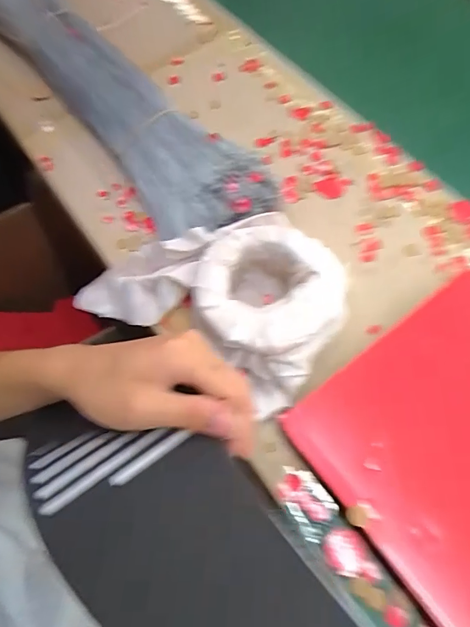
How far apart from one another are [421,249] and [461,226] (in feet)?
0.17

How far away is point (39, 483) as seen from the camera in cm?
25.7

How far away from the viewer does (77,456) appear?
0.853ft

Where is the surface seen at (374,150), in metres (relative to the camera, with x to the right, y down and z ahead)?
(0.159, -0.185, 0.459)

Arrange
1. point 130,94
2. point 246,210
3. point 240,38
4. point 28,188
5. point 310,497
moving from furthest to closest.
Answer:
point 28,188, point 240,38, point 130,94, point 246,210, point 310,497

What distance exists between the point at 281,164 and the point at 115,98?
20.4cm

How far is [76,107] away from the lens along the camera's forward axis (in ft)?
1.62

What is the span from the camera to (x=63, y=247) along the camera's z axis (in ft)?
2.88

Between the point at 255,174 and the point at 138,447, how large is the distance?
28.1 cm

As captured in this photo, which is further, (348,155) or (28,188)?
(28,188)

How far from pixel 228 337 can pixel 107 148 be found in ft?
0.97

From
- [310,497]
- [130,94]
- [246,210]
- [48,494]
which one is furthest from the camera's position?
[130,94]

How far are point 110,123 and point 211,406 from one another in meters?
0.38

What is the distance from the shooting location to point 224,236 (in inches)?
14.16

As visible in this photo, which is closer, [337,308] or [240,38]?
[337,308]

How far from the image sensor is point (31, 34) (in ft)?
1.69

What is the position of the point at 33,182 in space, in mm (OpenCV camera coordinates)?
(-406, -264, 814)

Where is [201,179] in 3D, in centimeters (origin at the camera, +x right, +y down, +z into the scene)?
(-3.4, -13.4, 40.3)

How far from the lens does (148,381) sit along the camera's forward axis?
236mm

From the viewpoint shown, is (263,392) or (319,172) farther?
(319,172)

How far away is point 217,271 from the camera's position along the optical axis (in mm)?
352

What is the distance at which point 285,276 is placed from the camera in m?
0.37

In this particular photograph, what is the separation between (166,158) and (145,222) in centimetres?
6.9
